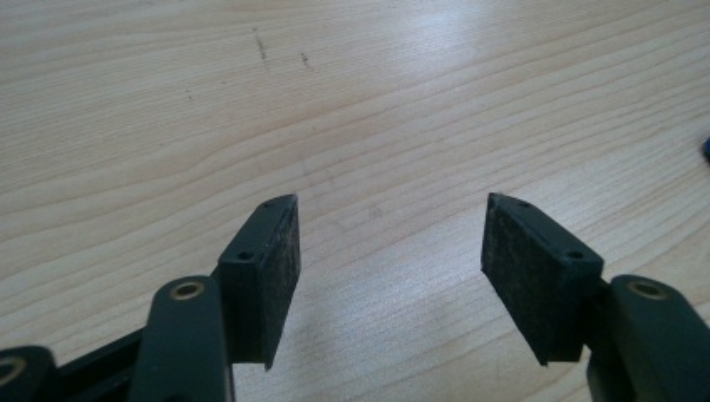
1. please estimate depth for pixel <648, 51>
No need to be exact.
~0.20 metres
2. Pixel <432, 332> is less than 0.084 metres from camera, true? (yes/no)
No
3. Estimate the depth separation of pixel <673, 104> relative to pixel <91, 277>. No need to be exact.
~0.04 metres
